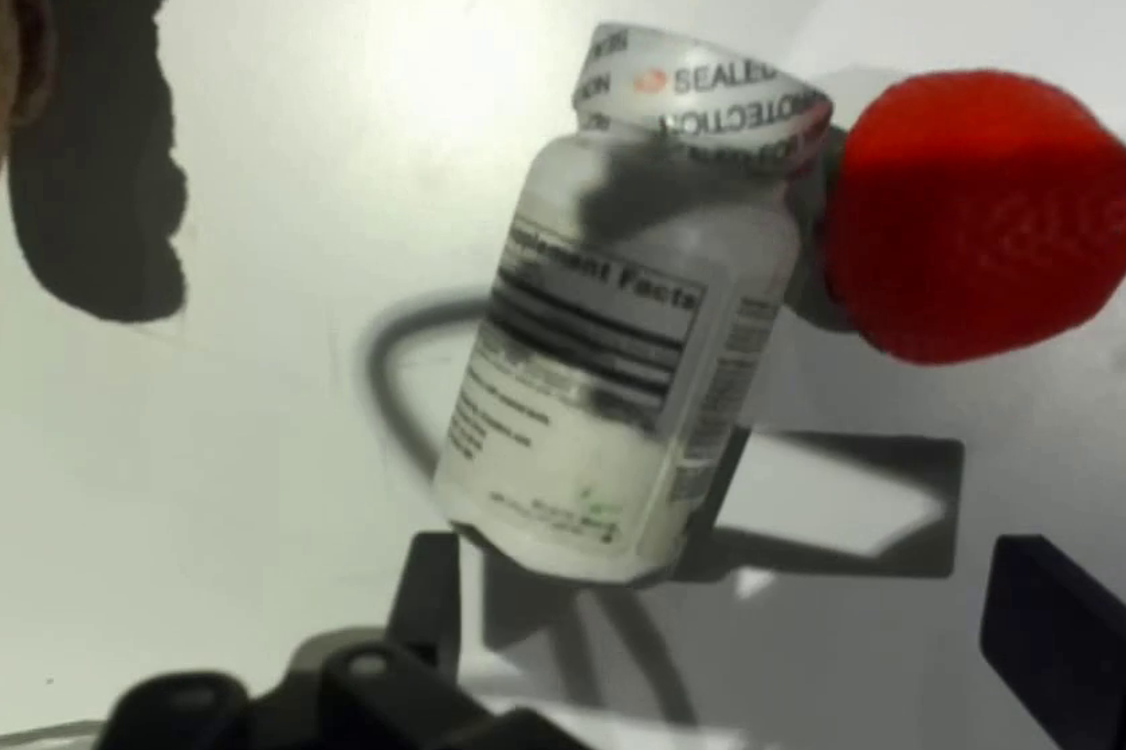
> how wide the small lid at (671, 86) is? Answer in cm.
1.5 cm
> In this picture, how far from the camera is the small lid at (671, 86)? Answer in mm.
141 mm
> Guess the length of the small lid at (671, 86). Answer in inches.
1.5 in
